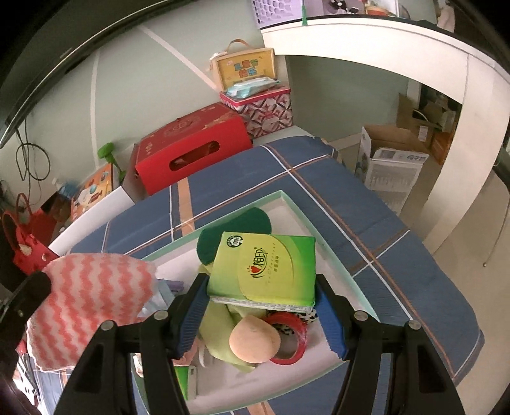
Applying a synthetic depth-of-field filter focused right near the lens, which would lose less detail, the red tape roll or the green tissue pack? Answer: the green tissue pack
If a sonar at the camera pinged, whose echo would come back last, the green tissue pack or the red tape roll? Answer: the red tape roll
